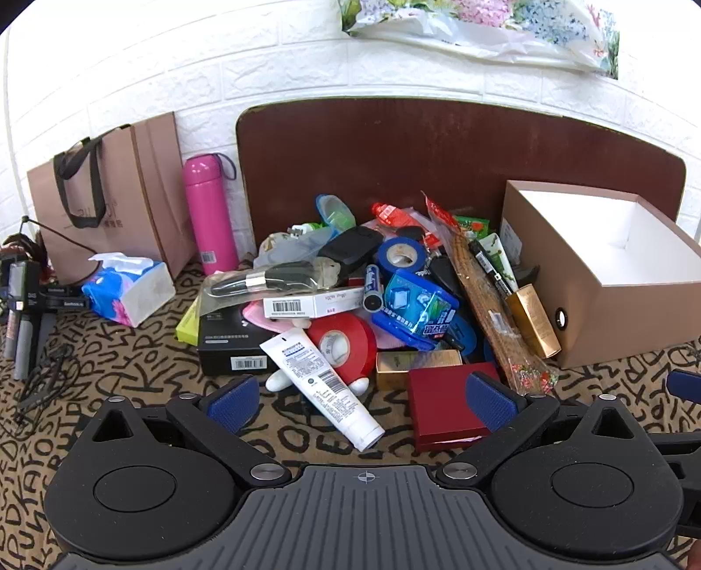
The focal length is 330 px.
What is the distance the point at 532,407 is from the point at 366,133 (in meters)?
0.432

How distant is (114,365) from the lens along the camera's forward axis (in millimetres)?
323

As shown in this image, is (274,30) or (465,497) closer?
(465,497)

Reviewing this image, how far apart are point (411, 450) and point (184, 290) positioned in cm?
39.9

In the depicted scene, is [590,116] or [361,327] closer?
[361,327]

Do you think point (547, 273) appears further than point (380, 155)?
No

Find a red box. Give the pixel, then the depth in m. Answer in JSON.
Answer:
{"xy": [443, 406], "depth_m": 0.251}

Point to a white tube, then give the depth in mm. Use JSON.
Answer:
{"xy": [322, 387], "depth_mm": 269}

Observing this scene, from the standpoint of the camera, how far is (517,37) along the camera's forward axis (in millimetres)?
311

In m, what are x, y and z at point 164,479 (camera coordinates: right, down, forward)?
(-0.041, 0.038, 0.051)

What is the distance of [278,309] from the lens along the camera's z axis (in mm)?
288

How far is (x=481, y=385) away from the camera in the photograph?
0.120m

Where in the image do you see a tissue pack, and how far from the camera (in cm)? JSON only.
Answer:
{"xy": [127, 290], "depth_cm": 35.7}

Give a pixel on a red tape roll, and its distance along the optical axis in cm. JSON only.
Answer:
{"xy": [344, 347], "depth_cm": 30.1}

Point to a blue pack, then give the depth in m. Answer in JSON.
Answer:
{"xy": [419, 307], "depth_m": 0.275}

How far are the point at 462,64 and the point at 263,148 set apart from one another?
12.73 inches

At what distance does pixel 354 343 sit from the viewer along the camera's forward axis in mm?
296

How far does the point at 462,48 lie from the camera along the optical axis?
13.63 inches

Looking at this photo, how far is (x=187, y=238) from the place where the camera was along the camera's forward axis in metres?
0.481

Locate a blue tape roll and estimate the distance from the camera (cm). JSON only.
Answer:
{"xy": [401, 255], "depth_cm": 37.9}

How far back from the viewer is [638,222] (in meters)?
0.430

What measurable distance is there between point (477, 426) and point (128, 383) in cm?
37.4

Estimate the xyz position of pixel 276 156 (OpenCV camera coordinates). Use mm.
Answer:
(-130, -211, 443)
